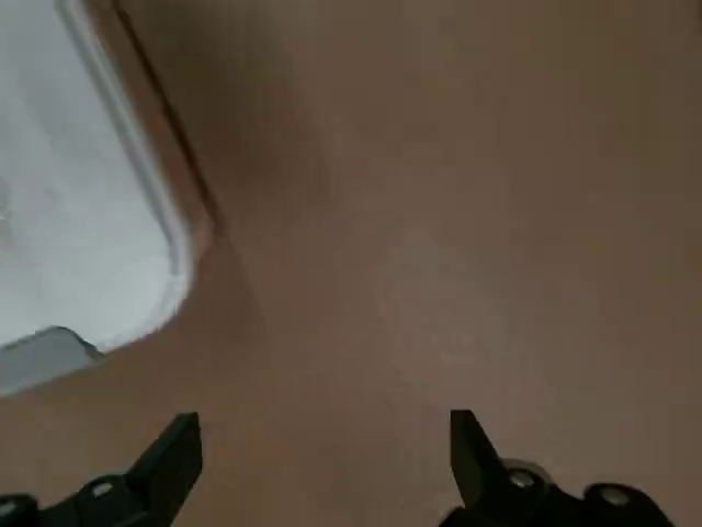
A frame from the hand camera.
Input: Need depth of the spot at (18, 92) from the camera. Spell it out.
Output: twenty-one centimetres
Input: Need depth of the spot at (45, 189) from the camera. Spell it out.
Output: twenty-three centimetres
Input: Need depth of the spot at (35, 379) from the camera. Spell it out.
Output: twenty-four centimetres
